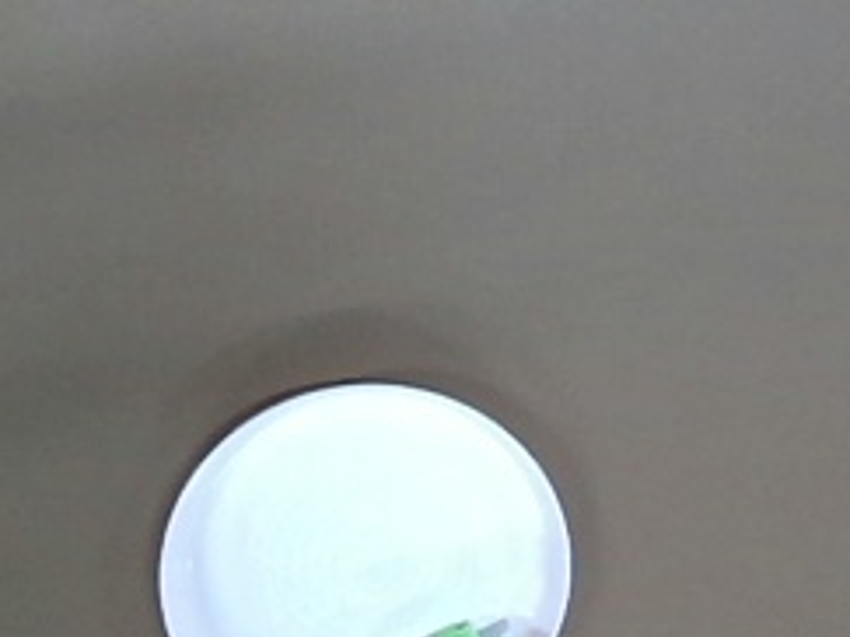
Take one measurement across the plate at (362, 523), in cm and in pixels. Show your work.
True size ≈ 18.4 cm
Edges: (159, 572), (568, 572)
Apparent size = 568 − 159 = 409 px
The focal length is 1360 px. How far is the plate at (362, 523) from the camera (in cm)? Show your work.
Depth = focal length × true size ÷ apparent size = 1360 × 18.4 ÷ 409 = 61.2 cm
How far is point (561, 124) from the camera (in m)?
0.592
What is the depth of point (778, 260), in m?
0.620
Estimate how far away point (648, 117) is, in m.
0.597
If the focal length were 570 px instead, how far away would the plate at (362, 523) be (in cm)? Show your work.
Depth = focal length × true size ÷ apparent size = 570 × 18.4 ÷ 409 = 25.6 cm
